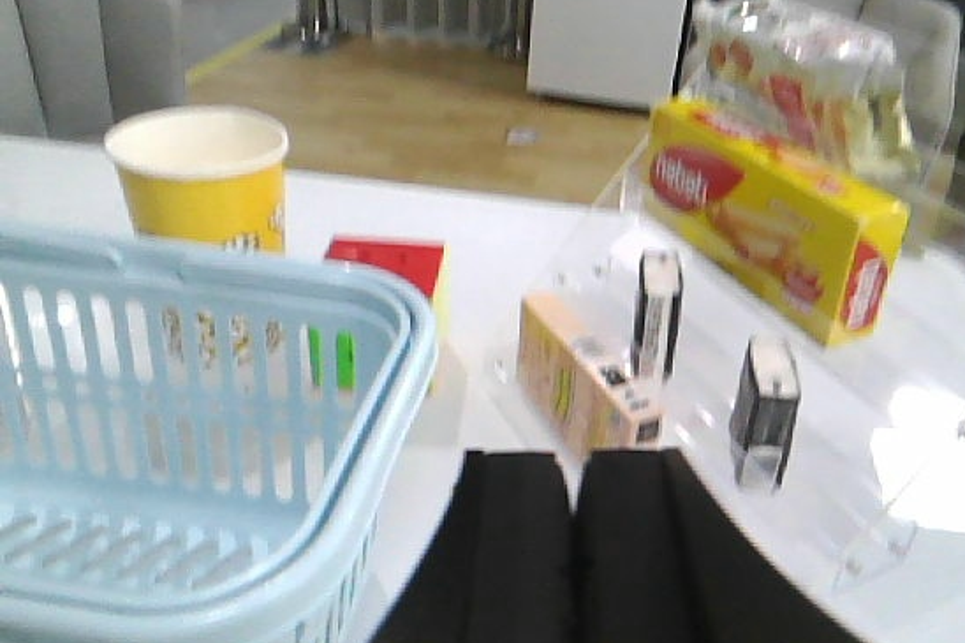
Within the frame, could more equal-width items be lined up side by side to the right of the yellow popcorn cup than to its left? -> Yes.
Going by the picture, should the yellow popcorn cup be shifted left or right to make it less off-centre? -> Right.
